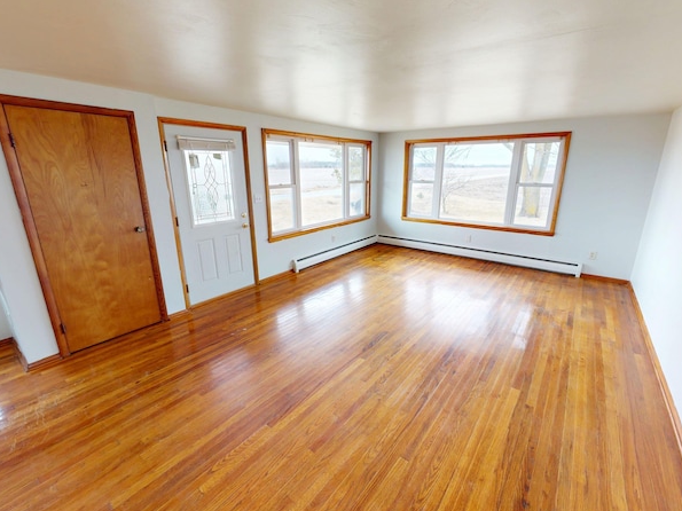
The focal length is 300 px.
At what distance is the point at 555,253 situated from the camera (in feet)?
14.8

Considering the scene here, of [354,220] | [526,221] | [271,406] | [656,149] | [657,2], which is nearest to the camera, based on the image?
[657,2]

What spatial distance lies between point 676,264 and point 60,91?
16.4 feet

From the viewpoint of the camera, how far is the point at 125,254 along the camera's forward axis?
9.51ft

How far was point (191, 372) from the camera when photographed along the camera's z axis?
2.45 meters

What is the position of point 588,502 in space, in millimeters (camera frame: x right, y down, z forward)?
(1198, 1191, 1426)

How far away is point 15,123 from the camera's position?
221cm

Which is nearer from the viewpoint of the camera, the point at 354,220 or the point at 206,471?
the point at 206,471

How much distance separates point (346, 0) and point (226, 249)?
312 cm

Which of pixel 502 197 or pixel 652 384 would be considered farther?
pixel 502 197

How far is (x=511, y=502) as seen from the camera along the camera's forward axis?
1446 millimetres

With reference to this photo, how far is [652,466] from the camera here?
1586 mm

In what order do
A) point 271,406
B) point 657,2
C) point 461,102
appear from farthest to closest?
point 461,102 → point 271,406 → point 657,2

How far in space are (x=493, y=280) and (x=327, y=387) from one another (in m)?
3.15

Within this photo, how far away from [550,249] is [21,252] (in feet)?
19.9

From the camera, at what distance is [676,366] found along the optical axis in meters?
1.98

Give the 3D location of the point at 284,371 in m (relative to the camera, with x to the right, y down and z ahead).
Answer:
(-0.44, 0.93, 2.44)

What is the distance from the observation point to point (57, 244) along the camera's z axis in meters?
2.51

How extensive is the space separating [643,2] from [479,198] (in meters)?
4.20

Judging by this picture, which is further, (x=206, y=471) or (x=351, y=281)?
(x=351, y=281)

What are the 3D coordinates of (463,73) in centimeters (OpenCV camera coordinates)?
(86, -127, 206)

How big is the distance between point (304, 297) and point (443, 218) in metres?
3.20

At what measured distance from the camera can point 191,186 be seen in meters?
3.33
